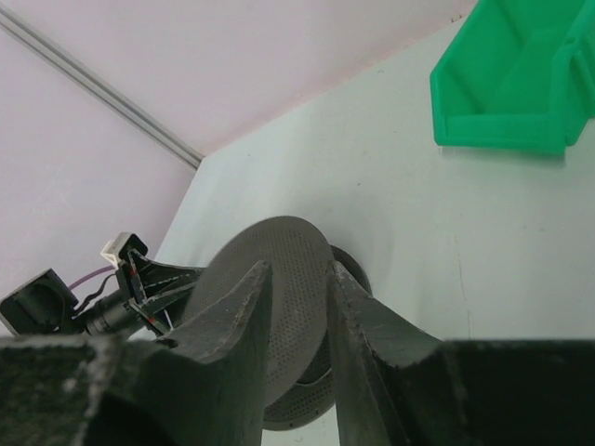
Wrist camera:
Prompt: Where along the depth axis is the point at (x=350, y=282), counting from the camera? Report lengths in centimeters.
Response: roughly 12.0 centimeters

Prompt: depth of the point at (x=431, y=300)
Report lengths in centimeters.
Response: roughly 33.2 centimeters

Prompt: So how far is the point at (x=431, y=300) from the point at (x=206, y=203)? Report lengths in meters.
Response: roughly 0.567 meters

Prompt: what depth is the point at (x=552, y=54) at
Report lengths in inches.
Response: roughly 14.9 inches

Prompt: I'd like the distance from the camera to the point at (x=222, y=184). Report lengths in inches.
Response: roughly 31.3 inches

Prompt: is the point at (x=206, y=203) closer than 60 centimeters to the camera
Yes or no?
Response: no

